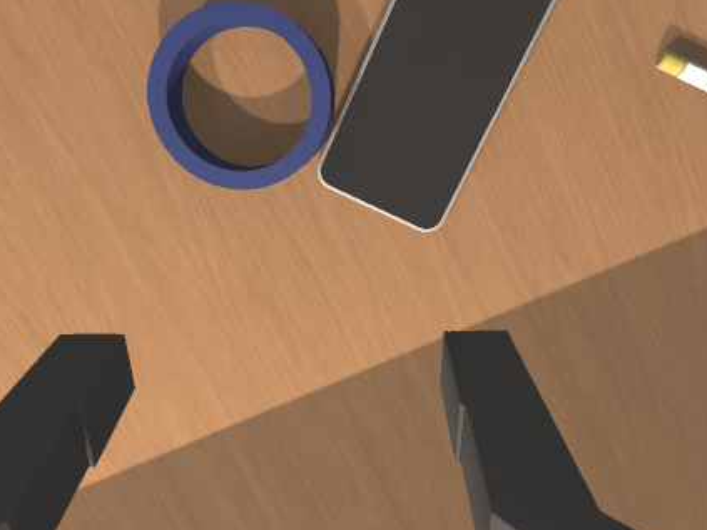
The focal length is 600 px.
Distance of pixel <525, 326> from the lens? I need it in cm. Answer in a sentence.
The estimated depth of pixel <525, 326> from the camera is 35.5 centimeters.
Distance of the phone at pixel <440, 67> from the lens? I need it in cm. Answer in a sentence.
The estimated depth of the phone at pixel <440, 67> from the camera is 31.0 centimeters.
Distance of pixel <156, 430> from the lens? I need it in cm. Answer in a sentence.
The estimated depth of pixel <156, 430> from the camera is 38.9 centimeters.
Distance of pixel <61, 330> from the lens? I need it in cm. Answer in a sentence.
The estimated depth of pixel <61, 330> from the camera is 37.5 centimeters.
